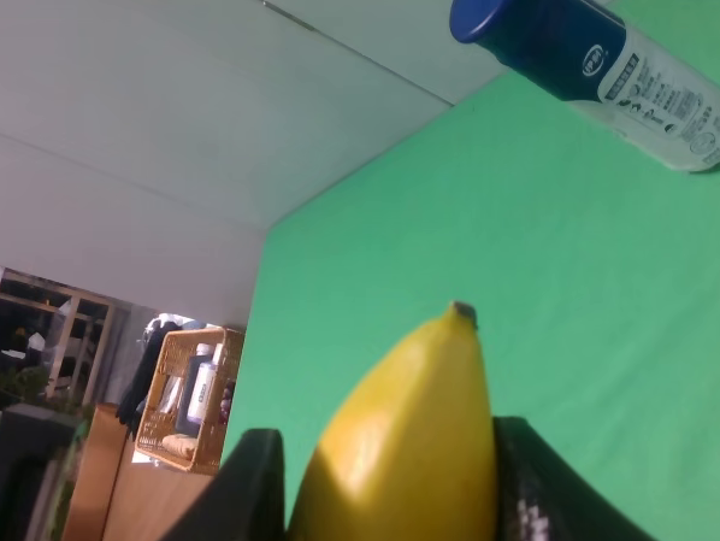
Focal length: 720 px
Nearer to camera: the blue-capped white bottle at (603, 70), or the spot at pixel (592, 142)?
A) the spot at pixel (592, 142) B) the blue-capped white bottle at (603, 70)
B) the blue-capped white bottle at (603, 70)
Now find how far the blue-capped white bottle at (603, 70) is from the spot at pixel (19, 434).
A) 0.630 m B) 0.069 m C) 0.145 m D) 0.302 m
D) 0.302 m
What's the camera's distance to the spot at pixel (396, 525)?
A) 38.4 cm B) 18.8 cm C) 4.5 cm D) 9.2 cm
D) 9.2 cm
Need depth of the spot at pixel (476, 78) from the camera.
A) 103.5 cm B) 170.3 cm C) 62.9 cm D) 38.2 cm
C) 62.9 cm
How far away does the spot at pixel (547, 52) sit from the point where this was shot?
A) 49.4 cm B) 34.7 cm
B) 34.7 cm
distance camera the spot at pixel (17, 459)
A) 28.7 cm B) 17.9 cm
B) 17.9 cm
